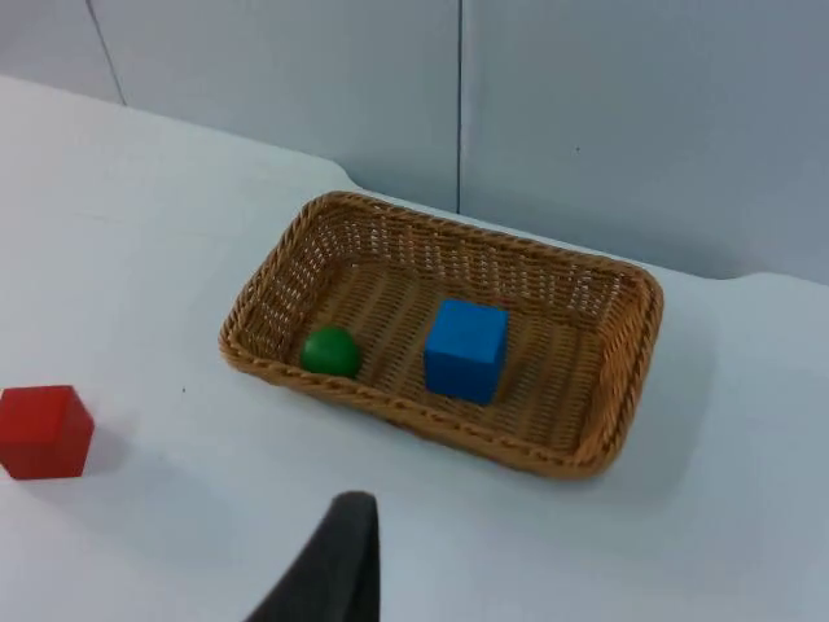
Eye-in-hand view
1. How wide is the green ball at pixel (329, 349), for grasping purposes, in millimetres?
41 millimetres
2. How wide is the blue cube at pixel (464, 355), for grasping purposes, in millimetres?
57 millimetres
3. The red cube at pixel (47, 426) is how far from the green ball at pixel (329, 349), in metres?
0.196 metres
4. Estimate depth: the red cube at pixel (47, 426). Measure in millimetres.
538 millimetres
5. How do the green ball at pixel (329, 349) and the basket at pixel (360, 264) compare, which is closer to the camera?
the green ball
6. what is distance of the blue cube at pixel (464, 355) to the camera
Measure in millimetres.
539 millimetres
